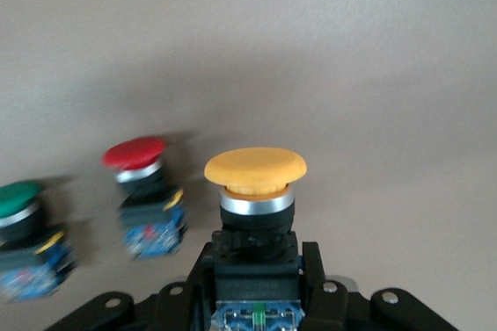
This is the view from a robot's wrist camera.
The object referred to as the button at [251, 171] is roughly 3.9 cm long.
The estimated depth of the button at [251, 171] from the camera is 12.6 cm.
